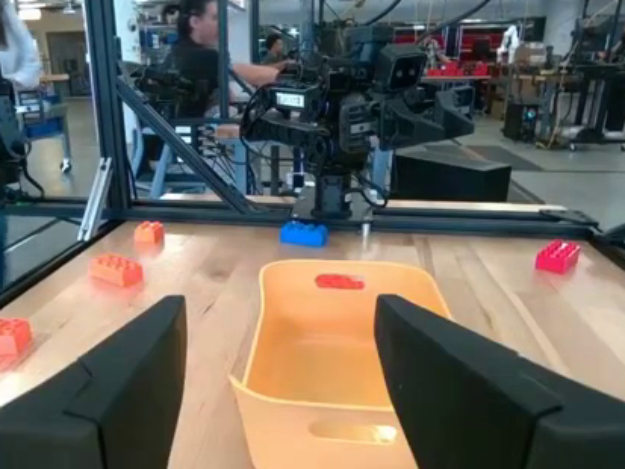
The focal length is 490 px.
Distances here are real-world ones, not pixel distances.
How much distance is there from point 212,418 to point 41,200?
716 millimetres

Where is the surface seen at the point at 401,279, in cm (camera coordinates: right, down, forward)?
(7.5, 3.9, 43.8)

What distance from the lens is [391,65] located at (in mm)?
584

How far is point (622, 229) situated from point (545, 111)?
5195 mm

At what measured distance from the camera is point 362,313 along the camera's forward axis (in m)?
0.445

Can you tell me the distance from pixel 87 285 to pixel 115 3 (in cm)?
46.1

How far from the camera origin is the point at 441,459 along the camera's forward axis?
0.294 ft

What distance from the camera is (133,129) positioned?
857 mm

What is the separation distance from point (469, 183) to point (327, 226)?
215.1cm

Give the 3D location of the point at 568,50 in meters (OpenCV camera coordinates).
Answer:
(2.469, -1.799, 5.118)

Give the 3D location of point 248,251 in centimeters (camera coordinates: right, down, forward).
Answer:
(-9.3, 2.5, 69.1)

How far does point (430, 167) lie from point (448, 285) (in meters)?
2.392

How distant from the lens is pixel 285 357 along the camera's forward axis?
430 mm

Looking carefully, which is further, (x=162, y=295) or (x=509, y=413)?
(x=162, y=295)

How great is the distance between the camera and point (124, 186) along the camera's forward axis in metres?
0.820

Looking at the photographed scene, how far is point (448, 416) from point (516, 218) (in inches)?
30.85

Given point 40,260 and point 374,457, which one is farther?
point 40,260

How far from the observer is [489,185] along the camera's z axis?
8.980 ft

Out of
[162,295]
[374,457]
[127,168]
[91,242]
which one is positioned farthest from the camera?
[127,168]

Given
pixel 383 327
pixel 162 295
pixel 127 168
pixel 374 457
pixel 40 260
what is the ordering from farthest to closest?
pixel 127 168 > pixel 40 260 > pixel 162 295 > pixel 374 457 > pixel 383 327

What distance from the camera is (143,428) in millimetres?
68

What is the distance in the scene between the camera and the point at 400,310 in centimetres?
10.4

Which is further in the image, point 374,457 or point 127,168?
point 127,168
